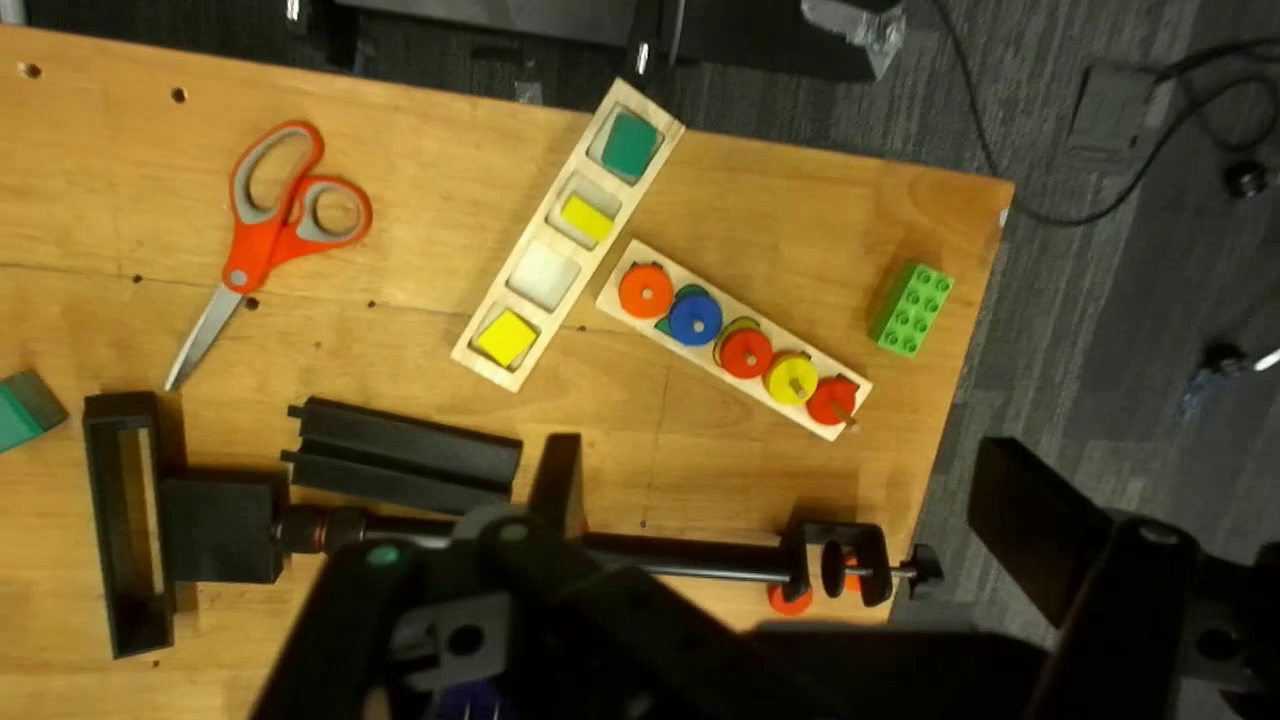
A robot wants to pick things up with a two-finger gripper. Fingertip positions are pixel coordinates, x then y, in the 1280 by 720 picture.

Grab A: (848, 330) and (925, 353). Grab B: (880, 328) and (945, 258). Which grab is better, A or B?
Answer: A

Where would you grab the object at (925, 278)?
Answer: [[878, 350], [919, 253]]

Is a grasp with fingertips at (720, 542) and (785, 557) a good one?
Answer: No

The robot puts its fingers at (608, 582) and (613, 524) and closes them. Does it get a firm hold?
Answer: No

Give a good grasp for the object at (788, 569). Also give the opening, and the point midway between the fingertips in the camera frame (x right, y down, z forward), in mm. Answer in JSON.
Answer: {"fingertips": [[738, 585], [765, 513]], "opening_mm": 67, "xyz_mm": [87, 148, 585]}

